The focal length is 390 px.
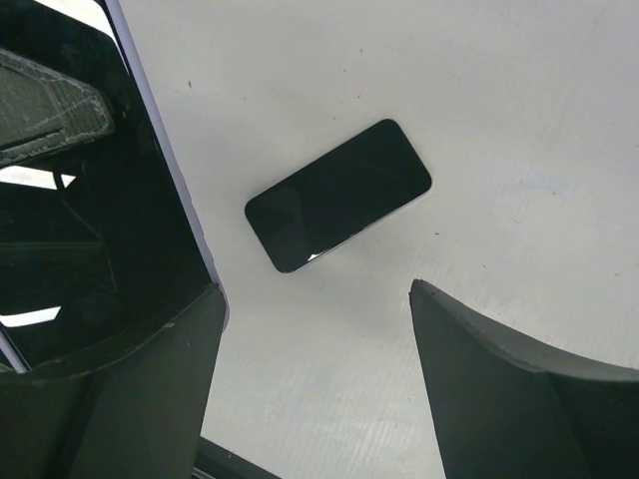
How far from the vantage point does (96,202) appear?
0.112 meters

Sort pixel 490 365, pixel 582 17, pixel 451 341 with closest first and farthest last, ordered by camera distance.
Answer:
pixel 490 365, pixel 451 341, pixel 582 17

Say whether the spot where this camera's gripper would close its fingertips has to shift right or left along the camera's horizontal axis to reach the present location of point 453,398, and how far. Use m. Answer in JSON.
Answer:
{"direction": "right", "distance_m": 0.037}

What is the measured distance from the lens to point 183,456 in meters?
0.106

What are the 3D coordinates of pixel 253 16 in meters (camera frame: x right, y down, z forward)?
(-0.057, -0.192, 0.325)

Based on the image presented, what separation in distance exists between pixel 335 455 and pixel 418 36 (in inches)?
13.51

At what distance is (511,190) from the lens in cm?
30.3

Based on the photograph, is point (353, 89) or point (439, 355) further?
point (353, 89)

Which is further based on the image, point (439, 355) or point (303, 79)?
point (303, 79)

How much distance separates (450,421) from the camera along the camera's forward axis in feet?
0.347

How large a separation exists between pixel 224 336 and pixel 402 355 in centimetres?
14.5

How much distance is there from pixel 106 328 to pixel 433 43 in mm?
310

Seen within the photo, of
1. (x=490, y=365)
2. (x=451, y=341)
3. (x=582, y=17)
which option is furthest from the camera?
(x=582, y=17)

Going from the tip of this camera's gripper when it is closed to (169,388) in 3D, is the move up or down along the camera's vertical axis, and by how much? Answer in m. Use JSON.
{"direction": "down", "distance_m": 0.018}

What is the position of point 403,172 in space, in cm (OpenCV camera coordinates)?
(6.5, -5.7, 30.5)

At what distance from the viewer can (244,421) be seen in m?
0.316

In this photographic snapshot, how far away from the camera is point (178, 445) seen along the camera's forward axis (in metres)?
0.102

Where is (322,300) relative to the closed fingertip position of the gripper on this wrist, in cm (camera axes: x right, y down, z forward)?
(0.3, 2.8, 16.3)

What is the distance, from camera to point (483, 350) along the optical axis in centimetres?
8.4

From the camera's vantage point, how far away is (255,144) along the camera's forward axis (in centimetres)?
32.2

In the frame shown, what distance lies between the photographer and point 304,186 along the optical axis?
0.310 metres

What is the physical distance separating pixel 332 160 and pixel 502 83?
147mm

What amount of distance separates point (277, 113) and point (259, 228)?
3.80 inches

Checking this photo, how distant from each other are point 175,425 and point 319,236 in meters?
0.218

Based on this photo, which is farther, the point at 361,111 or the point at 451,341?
the point at 361,111

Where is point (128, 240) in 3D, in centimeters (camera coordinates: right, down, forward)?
(-5.8, -0.1, 11.7)

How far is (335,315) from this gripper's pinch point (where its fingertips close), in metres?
0.168
